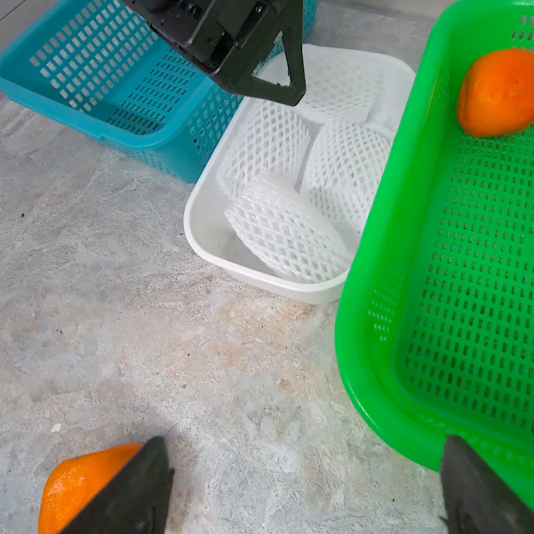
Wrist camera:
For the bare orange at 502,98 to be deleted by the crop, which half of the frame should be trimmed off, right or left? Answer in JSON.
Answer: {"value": "right"}
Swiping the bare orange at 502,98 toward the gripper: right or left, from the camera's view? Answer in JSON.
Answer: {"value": "left"}
